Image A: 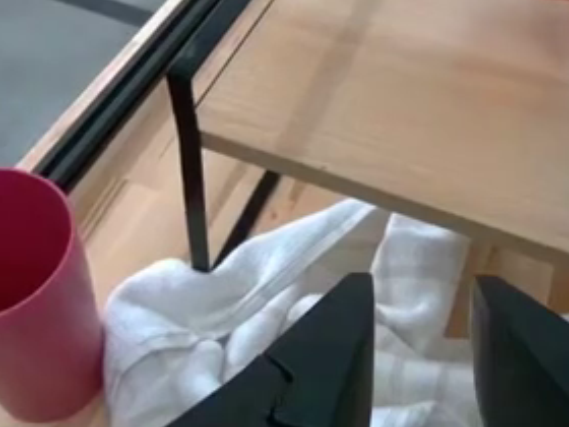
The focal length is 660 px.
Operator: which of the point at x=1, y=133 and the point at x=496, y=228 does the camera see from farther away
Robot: the point at x=1, y=133
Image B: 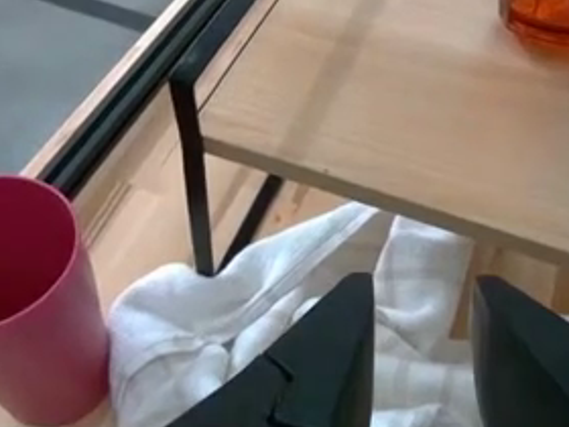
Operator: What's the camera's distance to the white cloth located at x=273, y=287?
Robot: 387 mm
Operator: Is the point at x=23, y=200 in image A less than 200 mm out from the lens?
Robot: no
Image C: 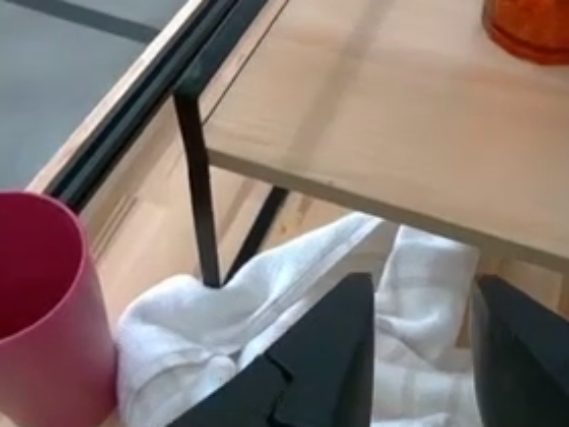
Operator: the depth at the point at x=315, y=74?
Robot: 326 mm
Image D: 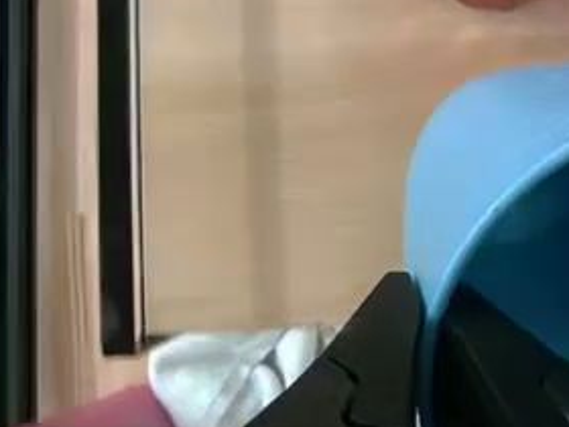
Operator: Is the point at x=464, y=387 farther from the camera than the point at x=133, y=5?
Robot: no
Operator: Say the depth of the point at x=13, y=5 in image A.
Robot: 1952 mm
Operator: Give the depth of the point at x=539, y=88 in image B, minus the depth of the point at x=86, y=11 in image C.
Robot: -1698 mm
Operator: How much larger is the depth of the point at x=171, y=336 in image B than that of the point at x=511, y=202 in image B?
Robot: 98 mm
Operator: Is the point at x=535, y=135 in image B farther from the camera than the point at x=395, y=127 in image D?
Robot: yes
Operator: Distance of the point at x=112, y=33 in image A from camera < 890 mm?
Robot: no
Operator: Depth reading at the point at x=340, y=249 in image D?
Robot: 248 mm
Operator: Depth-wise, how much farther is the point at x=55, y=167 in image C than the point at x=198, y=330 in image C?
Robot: 88 mm
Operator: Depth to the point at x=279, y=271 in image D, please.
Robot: 251 mm
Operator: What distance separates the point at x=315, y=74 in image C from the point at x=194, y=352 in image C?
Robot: 166 mm
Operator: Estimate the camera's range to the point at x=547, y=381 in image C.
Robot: 72 mm
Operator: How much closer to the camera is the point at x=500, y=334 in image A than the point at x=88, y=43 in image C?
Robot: 1828 mm
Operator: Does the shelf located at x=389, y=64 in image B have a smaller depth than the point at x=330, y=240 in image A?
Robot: yes
